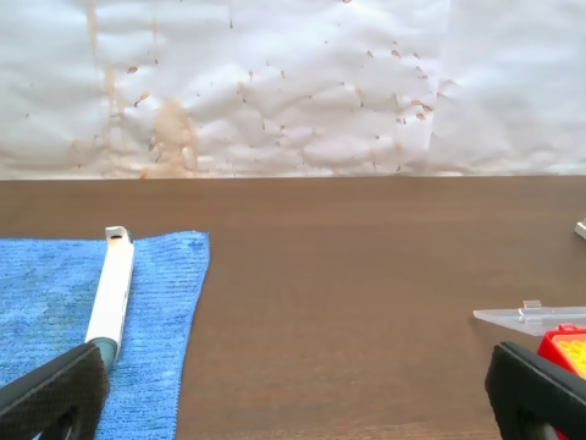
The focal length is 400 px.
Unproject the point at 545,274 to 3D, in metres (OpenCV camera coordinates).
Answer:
(0.265, 0.057, 0.417)

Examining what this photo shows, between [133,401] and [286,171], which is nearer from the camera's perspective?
[133,401]

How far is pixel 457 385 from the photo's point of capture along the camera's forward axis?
0.298 m

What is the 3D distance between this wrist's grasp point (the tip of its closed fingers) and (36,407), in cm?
5.3

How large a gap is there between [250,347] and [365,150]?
0.386 m

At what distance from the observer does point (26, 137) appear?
1.830 feet

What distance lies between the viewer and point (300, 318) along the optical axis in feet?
1.158

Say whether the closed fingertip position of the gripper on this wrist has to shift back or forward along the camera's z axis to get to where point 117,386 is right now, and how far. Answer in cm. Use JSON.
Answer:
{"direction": "forward", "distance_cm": 18.5}

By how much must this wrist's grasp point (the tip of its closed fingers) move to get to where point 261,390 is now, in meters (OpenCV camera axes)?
(-0.021, 0.089, 0.192)

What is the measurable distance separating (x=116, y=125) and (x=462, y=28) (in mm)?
503

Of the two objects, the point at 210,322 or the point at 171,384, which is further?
the point at 210,322

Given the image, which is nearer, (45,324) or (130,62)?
(45,324)

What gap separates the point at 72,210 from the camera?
0.507 meters

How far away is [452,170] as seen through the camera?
2.097 feet

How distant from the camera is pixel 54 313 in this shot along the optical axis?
34.3 cm

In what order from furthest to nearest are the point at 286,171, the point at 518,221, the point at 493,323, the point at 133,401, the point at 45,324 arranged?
the point at 286,171 > the point at 518,221 > the point at 493,323 > the point at 45,324 > the point at 133,401

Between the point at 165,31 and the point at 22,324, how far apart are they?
38.8 centimetres

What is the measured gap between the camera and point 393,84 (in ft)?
1.874

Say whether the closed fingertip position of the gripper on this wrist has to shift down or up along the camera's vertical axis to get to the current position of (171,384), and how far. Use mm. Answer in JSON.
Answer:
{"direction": "down", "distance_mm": 84}

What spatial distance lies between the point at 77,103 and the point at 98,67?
2.34 inches

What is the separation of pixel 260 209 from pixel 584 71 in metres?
0.521

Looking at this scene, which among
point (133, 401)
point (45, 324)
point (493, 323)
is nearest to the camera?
point (133, 401)

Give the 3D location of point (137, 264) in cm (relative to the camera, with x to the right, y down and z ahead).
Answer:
(-16.1, 4.6, 40.7)

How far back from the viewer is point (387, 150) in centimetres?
61.4

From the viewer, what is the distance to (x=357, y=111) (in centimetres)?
58.4

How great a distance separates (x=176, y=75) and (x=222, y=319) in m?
0.358

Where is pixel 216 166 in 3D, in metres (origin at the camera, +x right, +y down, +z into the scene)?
(-0.117, -0.081, 0.605)
